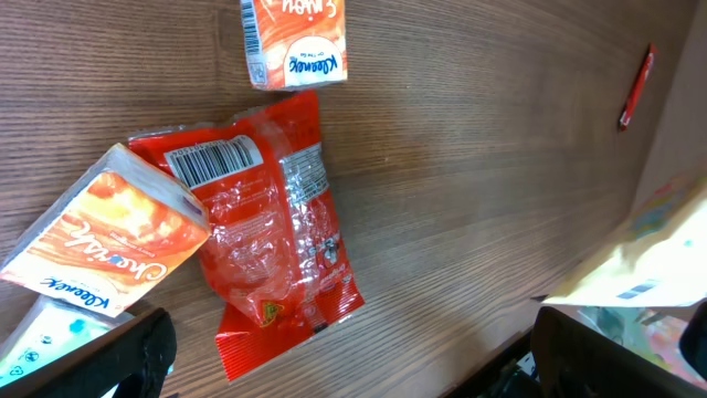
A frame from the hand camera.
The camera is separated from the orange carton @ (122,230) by fifteen centimetres.
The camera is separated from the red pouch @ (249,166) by nineteen centimetres.
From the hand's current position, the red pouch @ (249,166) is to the left.
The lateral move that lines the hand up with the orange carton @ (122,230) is ten centimetres left.
